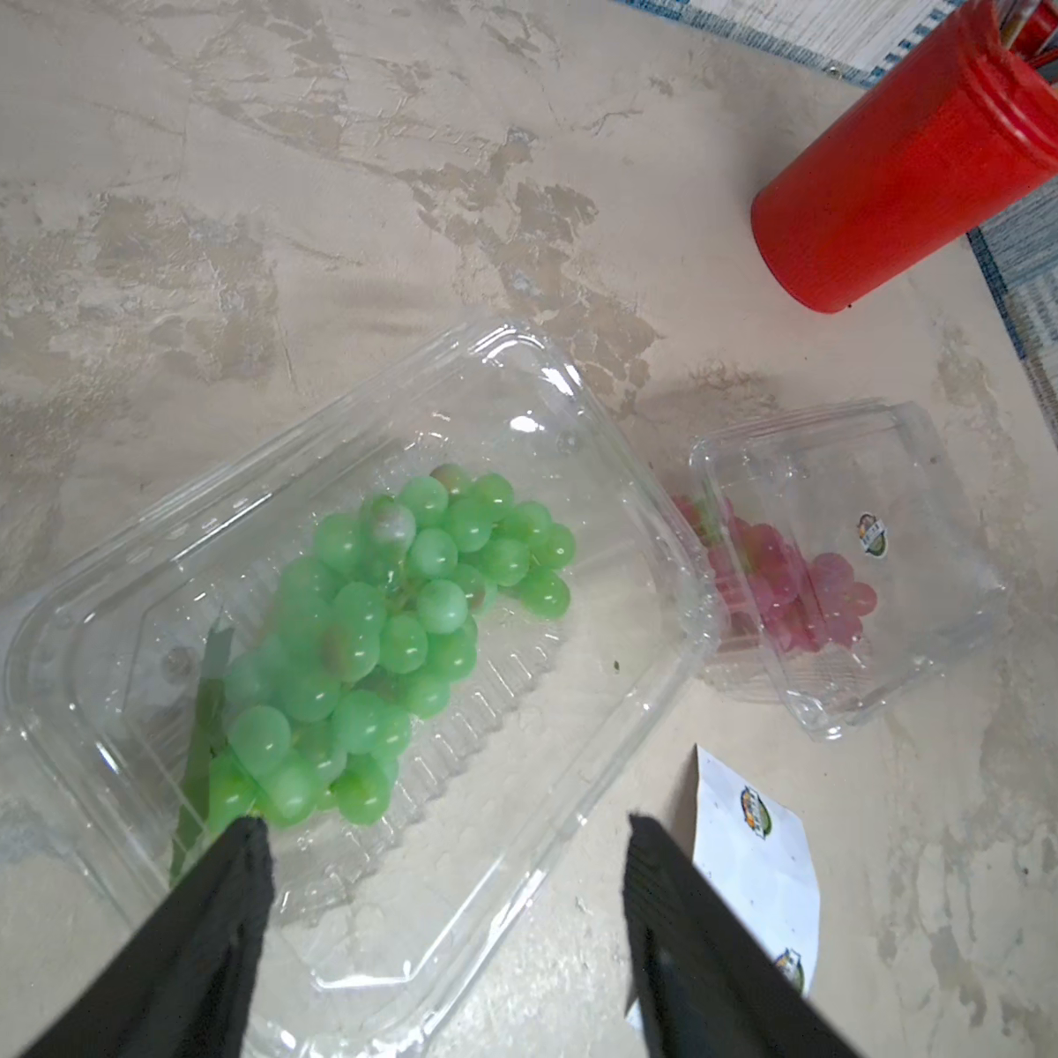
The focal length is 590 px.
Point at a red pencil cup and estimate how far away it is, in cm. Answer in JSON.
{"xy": [904, 182], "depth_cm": 35.5}
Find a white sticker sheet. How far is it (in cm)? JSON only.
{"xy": [754, 853], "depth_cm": 28.4}
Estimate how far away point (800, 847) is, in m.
0.295
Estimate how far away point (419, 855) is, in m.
0.228
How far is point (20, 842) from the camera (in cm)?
18.4
